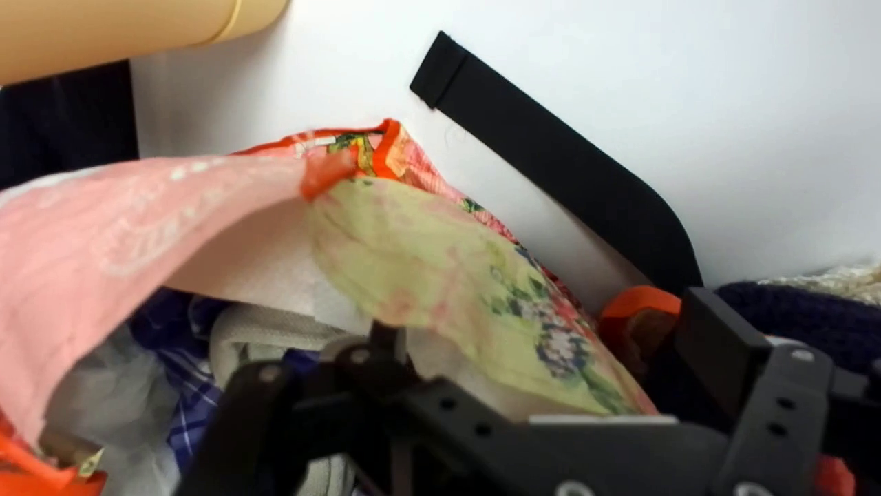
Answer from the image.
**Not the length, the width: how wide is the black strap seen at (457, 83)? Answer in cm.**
3.7 centimetres

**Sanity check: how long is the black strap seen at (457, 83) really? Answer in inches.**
7.8 inches

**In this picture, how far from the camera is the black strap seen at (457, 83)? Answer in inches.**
11.5 inches

